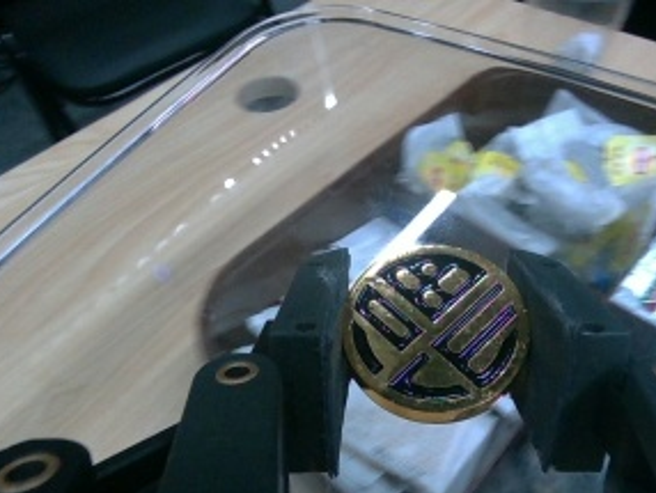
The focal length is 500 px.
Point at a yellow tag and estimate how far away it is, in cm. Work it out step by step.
Pixel: (636, 154)
Opposite edges: (637, 136), (637, 180)
Apparent span = 180 - 136 = 44 px
Actual span ≈ 2.4 cm
Depth = focal length · actual span / apparent span = 500 · 2.4 / 44 = 27.3 cm
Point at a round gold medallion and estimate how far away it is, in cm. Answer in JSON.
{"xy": [436, 324], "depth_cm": 9.1}
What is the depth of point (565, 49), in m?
0.321
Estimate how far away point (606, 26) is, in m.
0.317
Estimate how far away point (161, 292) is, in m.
0.278
